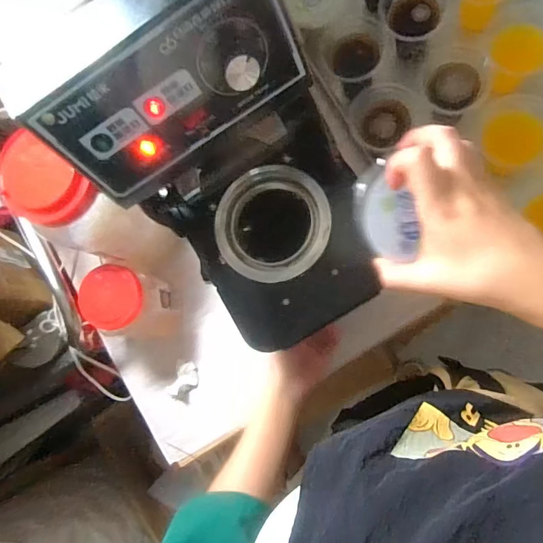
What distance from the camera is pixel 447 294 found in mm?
313

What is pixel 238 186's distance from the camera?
51.1 cm

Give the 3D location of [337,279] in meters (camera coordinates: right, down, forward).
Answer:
(0.075, 0.011, 0.499)

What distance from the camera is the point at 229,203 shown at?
0.520 metres

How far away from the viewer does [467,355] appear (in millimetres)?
1283

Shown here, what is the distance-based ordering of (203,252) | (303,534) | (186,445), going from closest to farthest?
(303,534) < (203,252) < (186,445)

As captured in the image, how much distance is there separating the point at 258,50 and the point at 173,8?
0.228 ft

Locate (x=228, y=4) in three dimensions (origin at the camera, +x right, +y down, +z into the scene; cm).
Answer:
(-2.8, -18.3, 33.9)

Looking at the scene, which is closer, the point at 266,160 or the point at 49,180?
the point at 266,160

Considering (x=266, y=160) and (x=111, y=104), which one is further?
(x=266, y=160)

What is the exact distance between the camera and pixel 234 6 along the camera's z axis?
34.0 cm

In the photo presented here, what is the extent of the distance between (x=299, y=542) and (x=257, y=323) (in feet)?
0.923

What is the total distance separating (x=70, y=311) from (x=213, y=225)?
0.872 feet

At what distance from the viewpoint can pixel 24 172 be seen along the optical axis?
57.2 cm

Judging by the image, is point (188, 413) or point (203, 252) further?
point (188, 413)

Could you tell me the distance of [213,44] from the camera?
0.357m

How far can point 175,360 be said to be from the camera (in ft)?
2.312

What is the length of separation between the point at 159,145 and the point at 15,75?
0.346 ft

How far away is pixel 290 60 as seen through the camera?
0.386 metres

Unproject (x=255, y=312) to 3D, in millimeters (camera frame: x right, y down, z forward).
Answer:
(-17, 49, 519)

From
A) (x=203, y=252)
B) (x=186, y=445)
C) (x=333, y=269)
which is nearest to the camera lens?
(x=333, y=269)

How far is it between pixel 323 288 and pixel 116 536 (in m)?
0.780

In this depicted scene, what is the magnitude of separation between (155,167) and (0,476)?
0.946 meters
